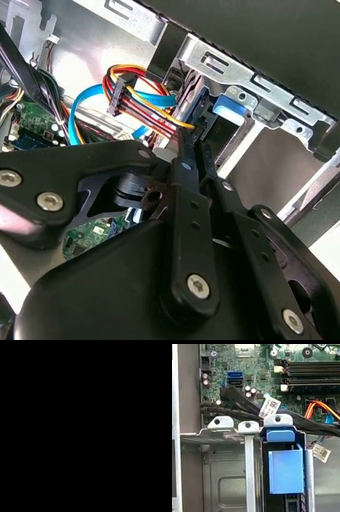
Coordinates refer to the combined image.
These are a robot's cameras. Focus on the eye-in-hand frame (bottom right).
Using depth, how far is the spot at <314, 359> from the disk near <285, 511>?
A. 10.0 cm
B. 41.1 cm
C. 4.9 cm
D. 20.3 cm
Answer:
D
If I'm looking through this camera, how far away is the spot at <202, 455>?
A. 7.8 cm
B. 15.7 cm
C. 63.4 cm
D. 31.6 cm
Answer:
D
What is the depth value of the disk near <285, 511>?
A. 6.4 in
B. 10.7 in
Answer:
A
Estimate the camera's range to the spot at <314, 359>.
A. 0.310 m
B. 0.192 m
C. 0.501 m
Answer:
A
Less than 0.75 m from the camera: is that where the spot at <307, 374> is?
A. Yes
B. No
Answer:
A
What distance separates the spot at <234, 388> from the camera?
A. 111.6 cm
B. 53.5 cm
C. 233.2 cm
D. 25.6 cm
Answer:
D
